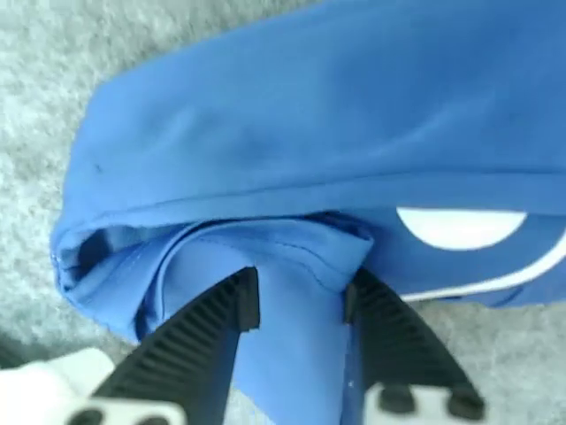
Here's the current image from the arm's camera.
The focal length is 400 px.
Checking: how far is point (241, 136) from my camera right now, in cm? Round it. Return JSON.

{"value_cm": 13}

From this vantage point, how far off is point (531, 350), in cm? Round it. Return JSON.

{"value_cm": 20}

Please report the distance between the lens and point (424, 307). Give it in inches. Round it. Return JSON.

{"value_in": 7}

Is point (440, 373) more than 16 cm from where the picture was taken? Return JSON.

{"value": false}

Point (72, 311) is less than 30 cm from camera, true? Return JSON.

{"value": true}

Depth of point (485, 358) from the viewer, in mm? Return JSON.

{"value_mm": 200}

